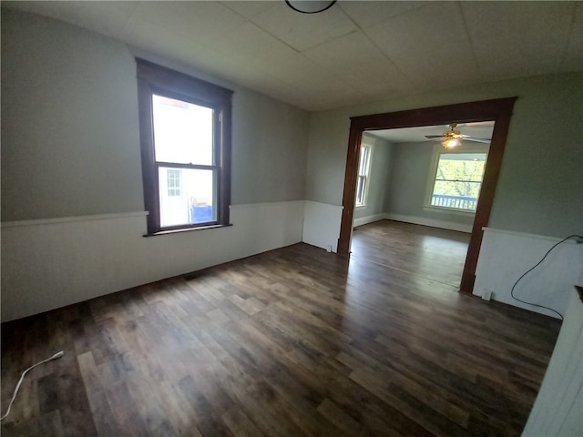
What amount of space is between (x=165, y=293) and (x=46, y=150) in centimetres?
168

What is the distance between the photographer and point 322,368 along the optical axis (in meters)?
1.69

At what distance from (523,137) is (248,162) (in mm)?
3342

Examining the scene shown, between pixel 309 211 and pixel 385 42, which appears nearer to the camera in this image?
pixel 385 42

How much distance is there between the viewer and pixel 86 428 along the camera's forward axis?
1229 millimetres

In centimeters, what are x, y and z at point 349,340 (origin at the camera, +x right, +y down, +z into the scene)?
(50, 106, 198)

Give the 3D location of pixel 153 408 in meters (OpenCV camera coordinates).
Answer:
(-0.81, 1.11, 1.35)

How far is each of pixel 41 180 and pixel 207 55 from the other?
6.27 feet

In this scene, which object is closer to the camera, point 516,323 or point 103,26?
point 103,26

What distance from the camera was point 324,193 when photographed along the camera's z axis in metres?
4.33

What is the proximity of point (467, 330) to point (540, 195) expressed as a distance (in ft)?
5.46

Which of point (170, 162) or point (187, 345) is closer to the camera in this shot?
point (187, 345)

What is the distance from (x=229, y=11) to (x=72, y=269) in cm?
266

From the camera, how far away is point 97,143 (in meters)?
2.19

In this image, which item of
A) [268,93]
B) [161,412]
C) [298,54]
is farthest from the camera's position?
[268,93]

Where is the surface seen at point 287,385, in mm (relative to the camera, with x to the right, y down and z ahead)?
(-27, 1117, 1535)

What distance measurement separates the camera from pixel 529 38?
1.78 m

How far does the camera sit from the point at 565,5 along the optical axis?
1.43 metres

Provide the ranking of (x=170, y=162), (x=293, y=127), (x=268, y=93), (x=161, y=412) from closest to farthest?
(x=161, y=412), (x=170, y=162), (x=268, y=93), (x=293, y=127)

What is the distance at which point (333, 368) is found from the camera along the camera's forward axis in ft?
5.56

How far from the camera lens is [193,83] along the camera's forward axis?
8.96 feet

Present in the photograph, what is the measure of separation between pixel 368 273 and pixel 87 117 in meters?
3.71

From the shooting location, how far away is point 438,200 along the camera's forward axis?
22.3ft
